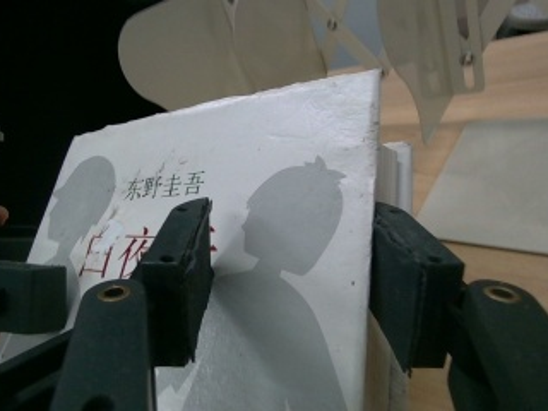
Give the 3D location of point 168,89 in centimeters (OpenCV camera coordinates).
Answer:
(-9.9, -10.8, 34.4)

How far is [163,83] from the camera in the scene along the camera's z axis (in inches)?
13.34

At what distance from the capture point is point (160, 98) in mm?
340

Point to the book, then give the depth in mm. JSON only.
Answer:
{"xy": [269, 172], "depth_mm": 111}

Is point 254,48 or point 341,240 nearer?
point 341,240

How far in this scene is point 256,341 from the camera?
90mm

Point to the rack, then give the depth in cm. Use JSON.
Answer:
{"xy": [221, 48], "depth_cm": 37.4}

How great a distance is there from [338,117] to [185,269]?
0.06m

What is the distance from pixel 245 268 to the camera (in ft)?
0.32

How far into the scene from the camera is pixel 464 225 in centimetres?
21.8

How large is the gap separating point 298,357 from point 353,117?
0.06 metres

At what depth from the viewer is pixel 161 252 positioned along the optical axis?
71 millimetres

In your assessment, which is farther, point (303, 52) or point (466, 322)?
point (303, 52)

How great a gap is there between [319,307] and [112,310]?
4.6cm

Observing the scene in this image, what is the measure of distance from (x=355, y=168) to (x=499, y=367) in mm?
55

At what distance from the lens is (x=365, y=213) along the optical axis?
9.1 cm

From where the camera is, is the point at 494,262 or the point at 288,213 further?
the point at 494,262

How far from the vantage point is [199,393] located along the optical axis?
9.1 centimetres

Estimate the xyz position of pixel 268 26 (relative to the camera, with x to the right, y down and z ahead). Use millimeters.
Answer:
(-5, -148, 307)
